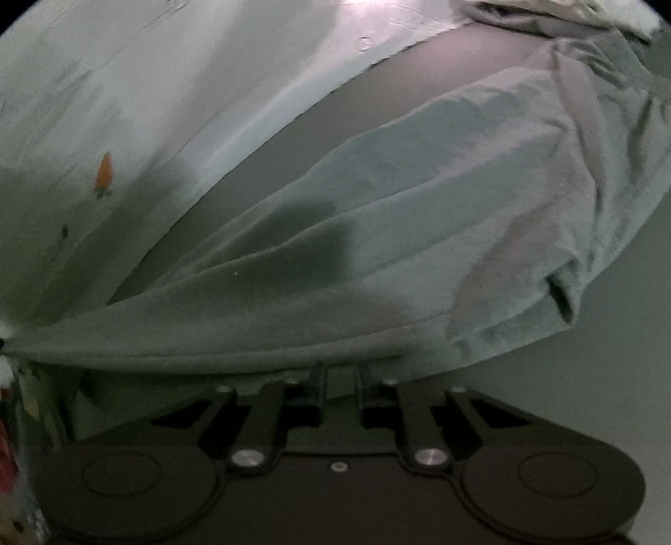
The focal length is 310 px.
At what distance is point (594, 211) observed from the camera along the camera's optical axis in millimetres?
156

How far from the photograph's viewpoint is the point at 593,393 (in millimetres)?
128

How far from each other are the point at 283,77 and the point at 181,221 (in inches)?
10.56

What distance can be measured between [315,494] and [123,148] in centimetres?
46.3

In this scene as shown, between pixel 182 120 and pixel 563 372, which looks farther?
pixel 182 120

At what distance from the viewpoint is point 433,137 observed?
24.0 cm

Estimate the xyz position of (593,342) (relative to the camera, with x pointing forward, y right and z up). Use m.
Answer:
(0.139, 0.150, -0.032)

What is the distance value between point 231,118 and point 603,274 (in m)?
0.468

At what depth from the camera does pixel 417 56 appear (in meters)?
0.363

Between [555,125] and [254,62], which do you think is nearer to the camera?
[555,125]

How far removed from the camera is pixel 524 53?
27.5 centimetres

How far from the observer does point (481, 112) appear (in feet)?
0.775

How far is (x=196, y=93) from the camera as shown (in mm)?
325

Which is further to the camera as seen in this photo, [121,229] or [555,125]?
[121,229]

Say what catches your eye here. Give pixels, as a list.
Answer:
- pale grey-green fleecy garment (419, 209)

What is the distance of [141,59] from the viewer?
0.247 metres

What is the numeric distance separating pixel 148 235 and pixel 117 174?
0.393 feet

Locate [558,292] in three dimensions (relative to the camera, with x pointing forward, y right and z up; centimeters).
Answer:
(14.9, 12.5, -0.2)
